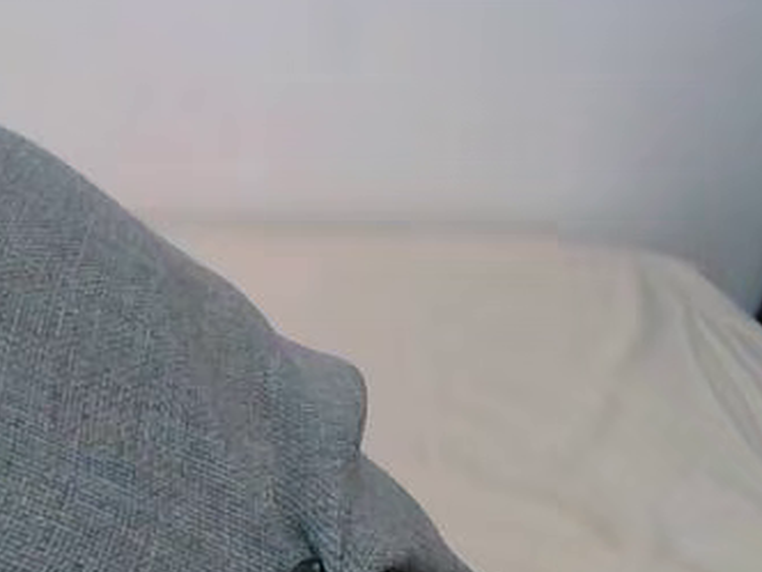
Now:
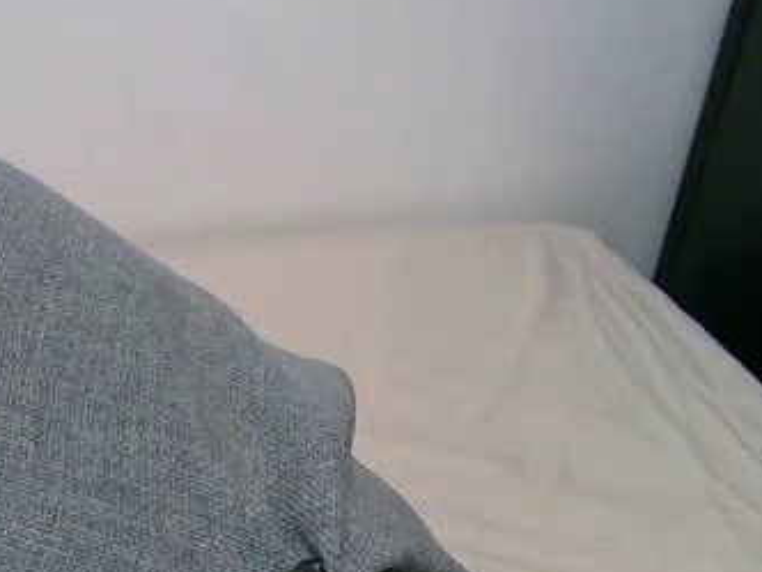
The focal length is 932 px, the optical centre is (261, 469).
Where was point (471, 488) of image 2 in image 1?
[545, 550]
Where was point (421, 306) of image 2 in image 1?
[492, 328]
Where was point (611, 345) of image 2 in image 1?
[718, 395]
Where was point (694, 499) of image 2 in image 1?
out of view
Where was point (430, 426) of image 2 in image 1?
[496, 468]
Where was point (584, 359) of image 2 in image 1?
[685, 408]
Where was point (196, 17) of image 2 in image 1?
out of view
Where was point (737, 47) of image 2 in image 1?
out of view
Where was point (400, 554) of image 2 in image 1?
on the gripper
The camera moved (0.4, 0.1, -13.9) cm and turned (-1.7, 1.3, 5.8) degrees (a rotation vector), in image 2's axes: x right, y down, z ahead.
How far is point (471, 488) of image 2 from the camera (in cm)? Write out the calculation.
Same point in image 1: (545, 550)
Lens distortion: small
With the camera's turn undone = (545, 550) rotated by (1.7, -1.3, -5.8) degrees = (527, 494)
Disparity in x = 527 − 471 = 56 px
Pixels from centre = 527 − 261 = 266 px
Depth = (focal length × move right − pixels from centre × move ahead) ÷ disparity = (932 × 0.4 − 266 × (-13.9)) ÷ 56 = (372.8 − (-3697.4)) ÷ 56 = 4070.2 ÷ 56 = 72.7 cm
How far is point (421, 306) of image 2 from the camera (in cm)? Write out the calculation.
Same point in image 1: (492, 328)
Lens distortion: small
With the camera's turn undone = (492, 328) rotated by (1.7, -1.3, -5.8) degrees = (454, 279)
Disparity in x = 454 − 421 = 33 px
Pixels from centre = 454 − 261 = 193 px
Depth = (focal length × move right − pixels from centre × move ahead) ÷ disparity = (932 × 0.4 − 193 × (-13.9)) ÷ 33 = (372.8 − (-2682.7)) ÷ 33 = 3055.5 ÷ 33 = 92.6 cm
